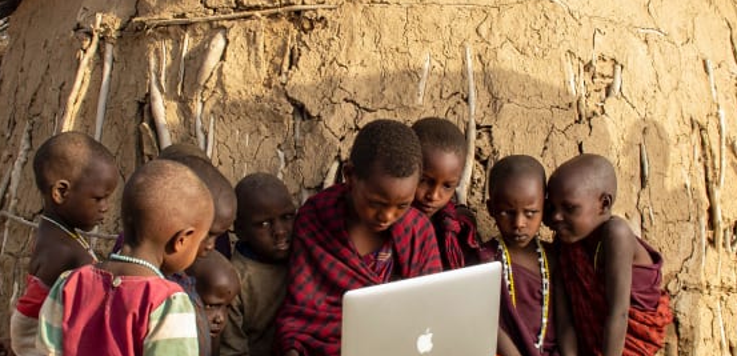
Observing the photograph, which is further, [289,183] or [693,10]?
[693,10]

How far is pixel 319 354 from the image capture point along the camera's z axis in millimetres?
2816

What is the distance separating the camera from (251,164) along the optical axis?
12.4 feet

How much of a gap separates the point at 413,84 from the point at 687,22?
1.47 m

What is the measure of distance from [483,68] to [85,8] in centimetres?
186

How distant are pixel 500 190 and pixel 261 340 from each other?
960 millimetres

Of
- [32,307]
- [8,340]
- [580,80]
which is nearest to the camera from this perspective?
[32,307]

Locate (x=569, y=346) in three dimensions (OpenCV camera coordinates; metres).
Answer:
(0.72, 0.60, 3.41)

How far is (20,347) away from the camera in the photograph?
8.91ft

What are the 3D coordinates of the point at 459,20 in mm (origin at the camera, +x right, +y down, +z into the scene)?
(365, -632, 3906)

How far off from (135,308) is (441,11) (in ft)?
6.84

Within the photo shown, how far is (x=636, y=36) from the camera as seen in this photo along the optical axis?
420 centimetres

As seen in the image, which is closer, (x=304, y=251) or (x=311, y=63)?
(x=304, y=251)

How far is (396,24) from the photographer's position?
3881 millimetres

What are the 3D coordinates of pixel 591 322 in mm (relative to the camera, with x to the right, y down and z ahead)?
(794, 516, 3414)

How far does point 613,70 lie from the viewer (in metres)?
4.06

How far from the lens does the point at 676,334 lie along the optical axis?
12.7 ft

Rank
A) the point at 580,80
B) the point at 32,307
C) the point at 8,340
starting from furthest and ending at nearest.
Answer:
the point at 580,80 > the point at 8,340 > the point at 32,307

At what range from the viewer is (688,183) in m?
4.13

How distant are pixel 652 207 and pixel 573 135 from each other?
0.47 metres

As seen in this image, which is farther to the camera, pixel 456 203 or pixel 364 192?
pixel 456 203

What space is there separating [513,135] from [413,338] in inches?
61.8

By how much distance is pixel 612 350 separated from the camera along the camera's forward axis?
3.31 m
